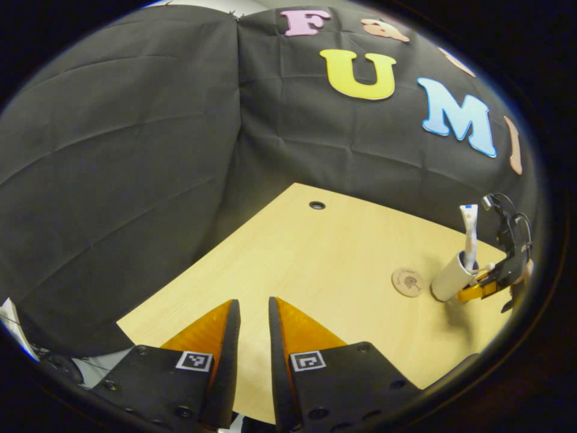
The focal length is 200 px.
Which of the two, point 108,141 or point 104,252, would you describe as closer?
point 108,141

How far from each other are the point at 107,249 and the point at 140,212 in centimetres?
22.0

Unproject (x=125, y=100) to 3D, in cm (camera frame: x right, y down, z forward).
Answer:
(-54.3, -48.8, 35.6)

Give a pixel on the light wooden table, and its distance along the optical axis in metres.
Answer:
(321, 265), 0.399 metres

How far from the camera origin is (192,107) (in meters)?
0.654

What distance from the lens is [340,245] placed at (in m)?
0.465

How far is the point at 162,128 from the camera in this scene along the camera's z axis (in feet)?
1.845

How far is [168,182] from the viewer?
674 mm

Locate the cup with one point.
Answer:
[449, 283]

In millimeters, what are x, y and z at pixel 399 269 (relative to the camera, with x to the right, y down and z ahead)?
(284, 144, 399)

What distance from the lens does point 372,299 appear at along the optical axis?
325mm

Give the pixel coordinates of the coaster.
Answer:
(407, 282)

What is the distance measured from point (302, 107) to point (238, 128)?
1.348 ft

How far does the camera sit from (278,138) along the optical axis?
90.1 cm

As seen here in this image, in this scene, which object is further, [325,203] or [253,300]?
[325,203]

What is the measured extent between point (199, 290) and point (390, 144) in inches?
34.71

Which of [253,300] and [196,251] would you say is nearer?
[253,300]

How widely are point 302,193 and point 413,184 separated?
1.696 ft

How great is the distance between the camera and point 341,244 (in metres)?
0.470

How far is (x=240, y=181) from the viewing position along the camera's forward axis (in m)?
1.091
